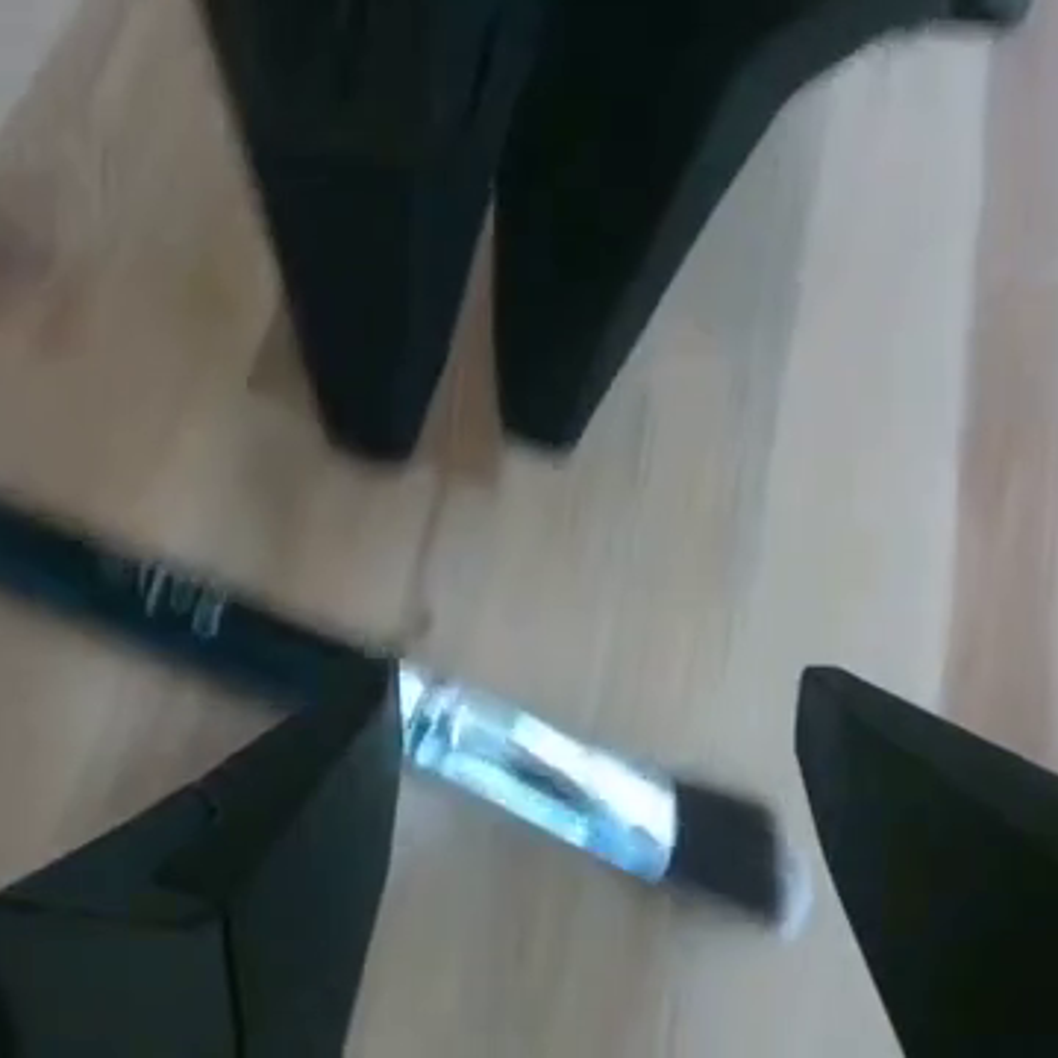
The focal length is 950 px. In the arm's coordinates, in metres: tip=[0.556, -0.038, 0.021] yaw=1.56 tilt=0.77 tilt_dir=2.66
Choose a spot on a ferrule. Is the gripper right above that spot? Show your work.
Ferrule: pixel (551, 771)
Going straight down, the gripper lands at: (506, 719)
Offset right in the image ≈ 0.007 m
Offset up in the image ≈ -0.007 m
Image right, in the arm's axes = (cos(yaw), sin(yaw)) = (cos(1.56), sin(1.56)) = (0.011, 1.000)
Image up, in the arm's axes = (-sin(yaw), cos(yaw)) = (-1.000, 0.011)
Move = offset right * image right + offset up * image up = 0.007 * (0.011, 1.000) + (-0.007) * (-1.000, 0.011) = (0.007, 0.007) m
New position = tip + move = (0.556, -0.038) + (0.007, 0.007) = (0.563, -0.031) m
Distance to move = sqrt(0.007^2 + 0.007^2) = 0.010 m
Lined up (within 0.02 m)? 0.010 < 0.02, so yes
